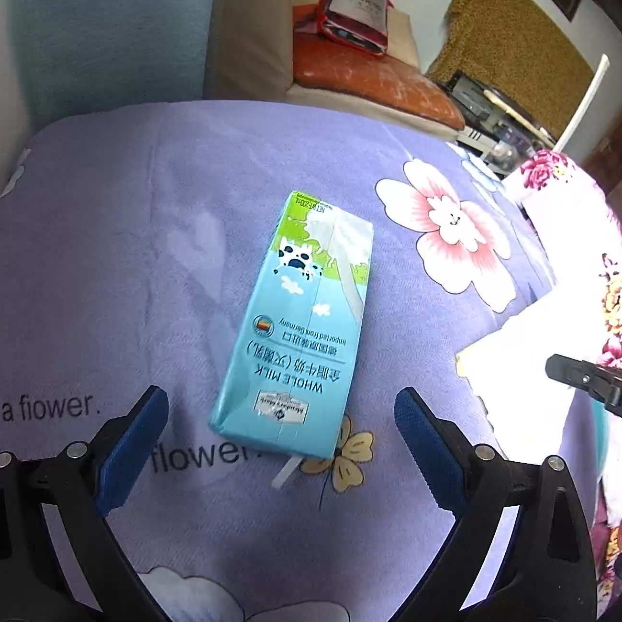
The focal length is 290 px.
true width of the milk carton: 5 cm
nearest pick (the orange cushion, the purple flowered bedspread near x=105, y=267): The purple flowered bedspread
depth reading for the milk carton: 12 cm
